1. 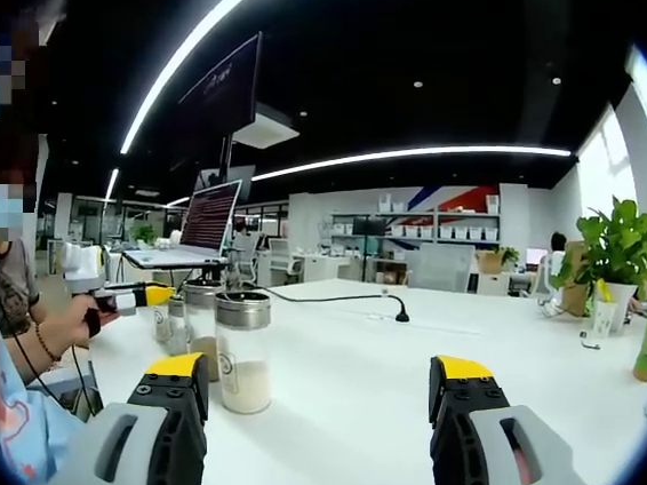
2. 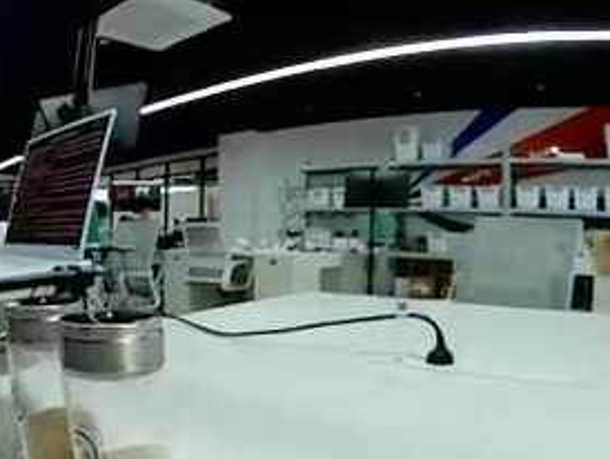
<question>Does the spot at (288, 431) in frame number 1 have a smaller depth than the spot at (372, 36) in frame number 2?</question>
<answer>yes</answer>
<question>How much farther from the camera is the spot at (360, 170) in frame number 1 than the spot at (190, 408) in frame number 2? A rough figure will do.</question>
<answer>477 cm</answer>
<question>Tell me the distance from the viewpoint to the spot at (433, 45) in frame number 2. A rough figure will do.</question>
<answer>around 349 cm</answer>
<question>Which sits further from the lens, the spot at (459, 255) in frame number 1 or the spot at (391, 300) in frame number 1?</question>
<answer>the spot at (459, 255) in frame number 1</answer>
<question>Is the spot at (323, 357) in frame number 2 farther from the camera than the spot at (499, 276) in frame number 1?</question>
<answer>no</answer>
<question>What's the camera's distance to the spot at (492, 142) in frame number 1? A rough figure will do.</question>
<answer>around 295 cm</answer>
